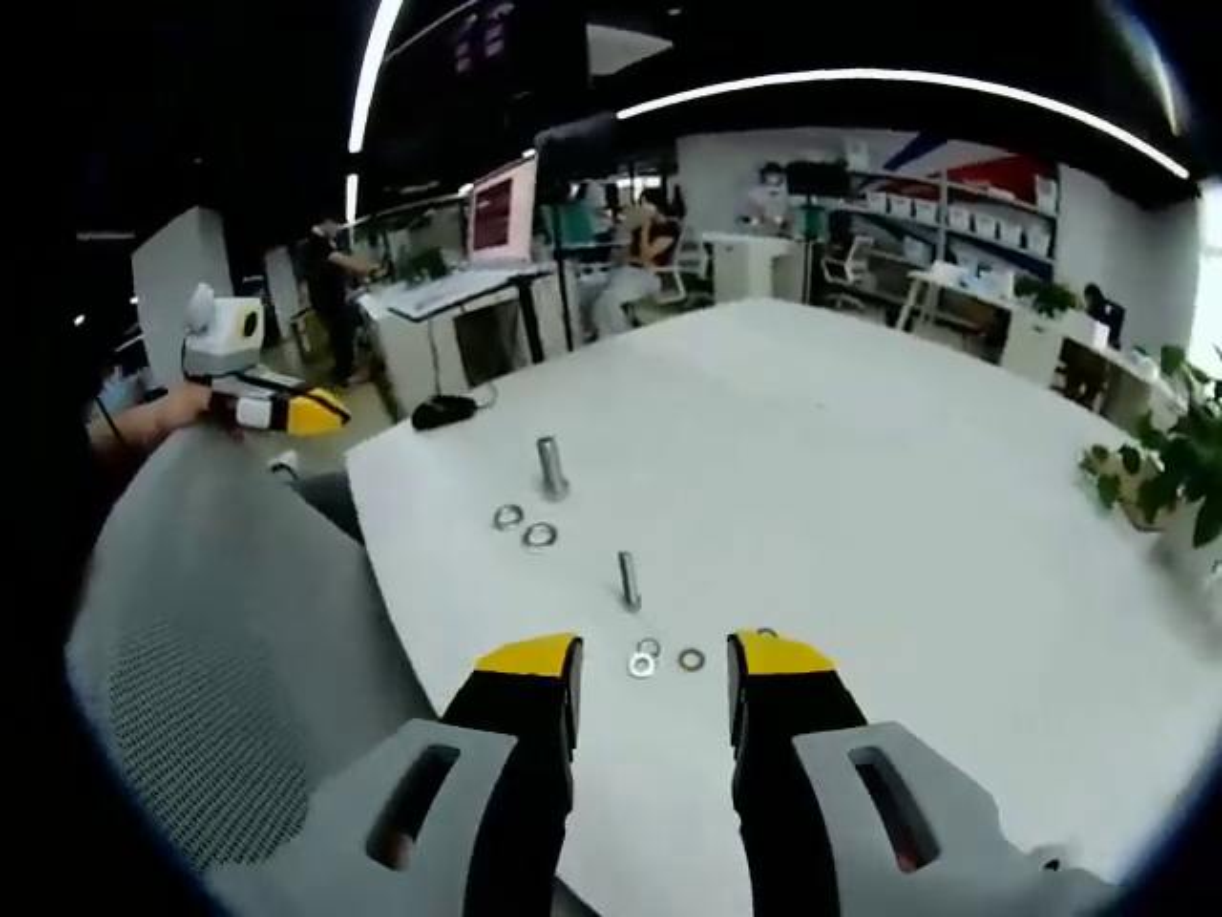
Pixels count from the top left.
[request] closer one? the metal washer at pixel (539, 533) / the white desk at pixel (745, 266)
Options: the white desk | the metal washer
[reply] the metal washer
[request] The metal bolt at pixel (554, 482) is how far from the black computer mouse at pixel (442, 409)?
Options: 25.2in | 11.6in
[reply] 11.6in
